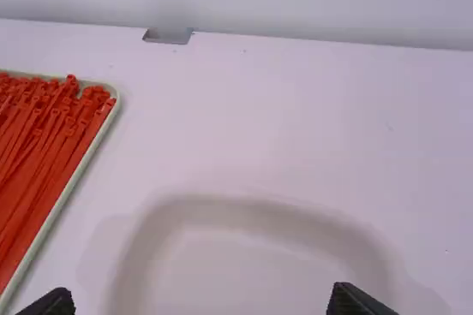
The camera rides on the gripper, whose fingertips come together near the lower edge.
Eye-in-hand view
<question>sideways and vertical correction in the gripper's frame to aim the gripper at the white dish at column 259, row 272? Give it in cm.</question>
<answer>Shift 4.4 centimetres right and 10.4 centimetres down.</answer>
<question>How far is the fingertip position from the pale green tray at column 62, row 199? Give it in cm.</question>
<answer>That's about 24.6 centimetres.</answer>
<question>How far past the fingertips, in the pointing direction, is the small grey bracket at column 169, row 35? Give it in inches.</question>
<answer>Roughly 17.1 inches ahead of the tips.</answer>
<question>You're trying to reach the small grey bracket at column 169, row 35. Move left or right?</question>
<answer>From what I can see, left.</answer>
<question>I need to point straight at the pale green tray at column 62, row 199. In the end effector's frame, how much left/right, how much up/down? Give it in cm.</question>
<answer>Move 12.6 centimetres left and 7.5 centimetres down.</answer>
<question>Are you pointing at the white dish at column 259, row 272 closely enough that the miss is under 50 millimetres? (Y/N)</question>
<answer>N</answer>
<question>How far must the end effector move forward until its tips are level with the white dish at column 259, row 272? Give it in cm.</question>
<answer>Estimated 13.3 centimetres.</answer>
